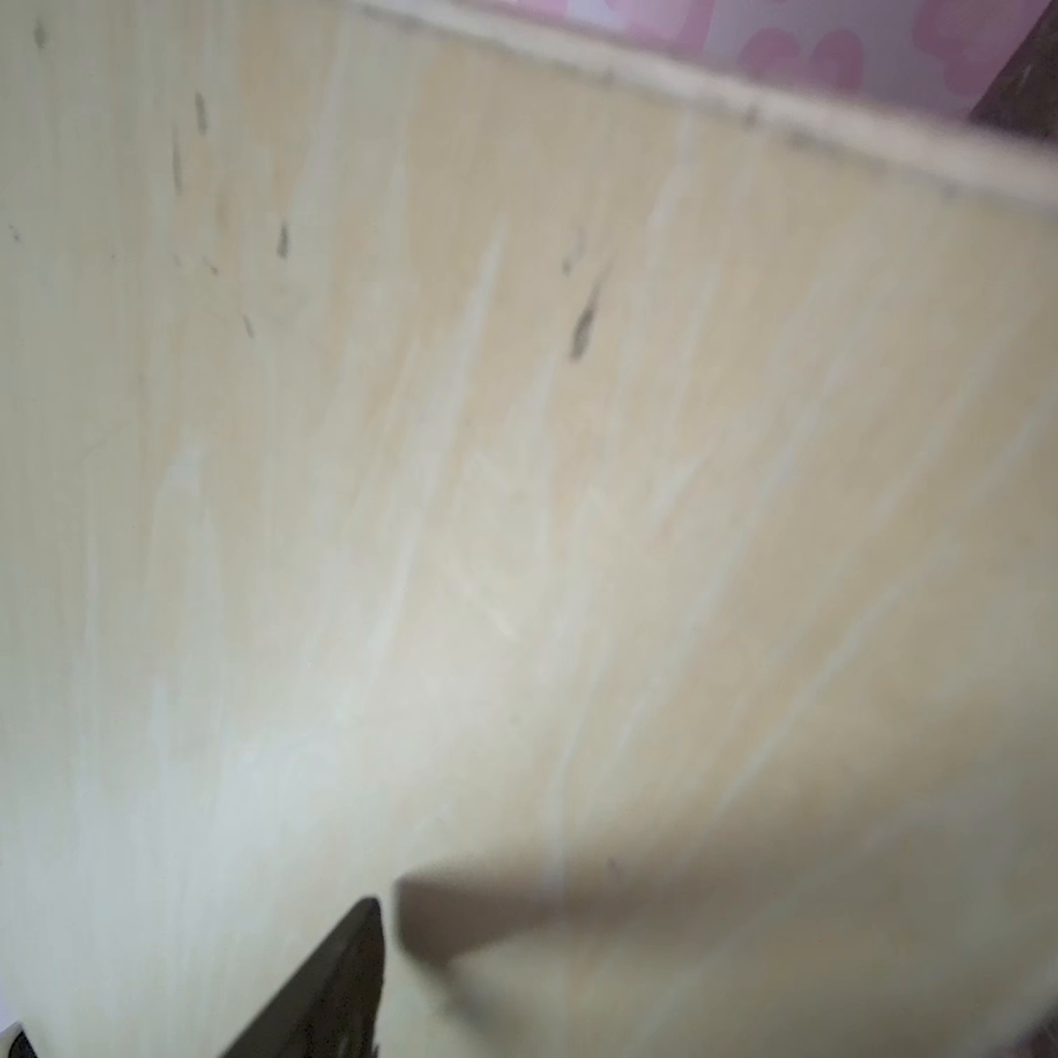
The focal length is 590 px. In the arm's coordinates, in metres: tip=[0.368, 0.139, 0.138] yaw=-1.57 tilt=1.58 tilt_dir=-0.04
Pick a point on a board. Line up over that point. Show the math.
Board: at (674, 519)
Spot straight below the gripper: (614, 873)
Offset right in the image ≈ 0.061 m
Offset up in the image ≈ -0.013 m, ignoring height (the point only appears above the landing spot because of the viewpoint)
Image right, in the arm's axes = (cos(yaw), sin(yaw)) = (cos(-1.57), sin(-1.57)) = (0.001, -1.000)
Image up, in the arm's axes = (-sin(yaw), cos(yaw)) = (1.000, 0.001)
Move = offset right * image right + offset up * image up = 0.061 * (0.001, -1.000) + (-0.013) * (1.000, 0.001) = (-0.013, -0.061) m
Target = tip + move = (0.368, 0.139) + (-0.013, -0.061) = (0.355, 0.078) m
Length of the move = sqrt((-0.013)^2 + (-0.061)^2) = 0.062 m
Lined up to begin with (within 0.02 m)? 0.062 >= 0.02, so no
